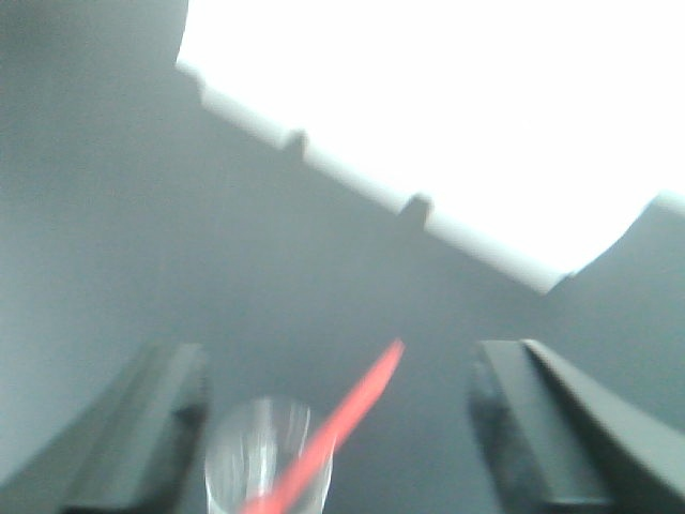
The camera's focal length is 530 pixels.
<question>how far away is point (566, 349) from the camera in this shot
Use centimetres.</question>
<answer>The camera is 37.2 centimetres from point (566, 349).</answer>
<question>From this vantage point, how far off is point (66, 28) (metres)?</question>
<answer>0.457 metres.</answer>
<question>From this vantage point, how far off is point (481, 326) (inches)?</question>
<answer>Looks like 14.2 inches.</answer>
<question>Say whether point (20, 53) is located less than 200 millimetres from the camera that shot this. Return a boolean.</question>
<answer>False</answer>
